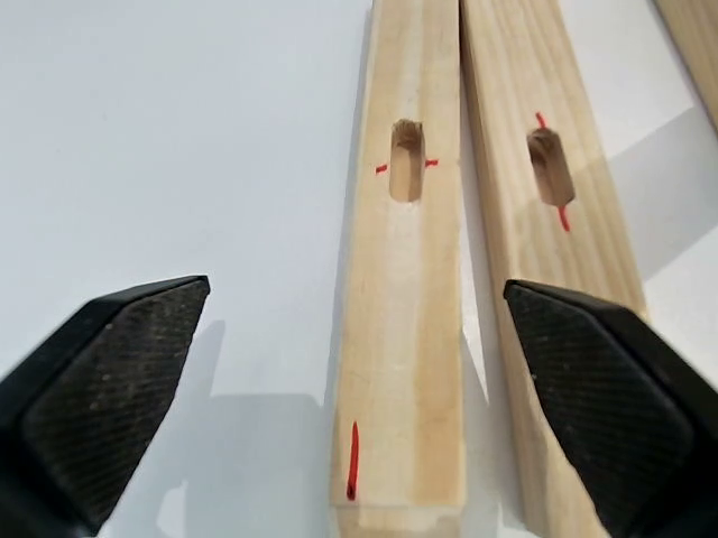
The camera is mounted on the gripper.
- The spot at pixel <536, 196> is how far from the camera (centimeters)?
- Around 12.1cm.
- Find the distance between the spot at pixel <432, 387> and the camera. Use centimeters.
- Around 9.6cm.
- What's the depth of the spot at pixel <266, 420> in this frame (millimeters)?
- Around 120mm.
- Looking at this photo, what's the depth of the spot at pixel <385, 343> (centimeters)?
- Around 10.2cm.
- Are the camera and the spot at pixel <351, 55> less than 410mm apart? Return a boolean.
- True
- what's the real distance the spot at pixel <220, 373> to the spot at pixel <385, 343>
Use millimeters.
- Around 67mm.
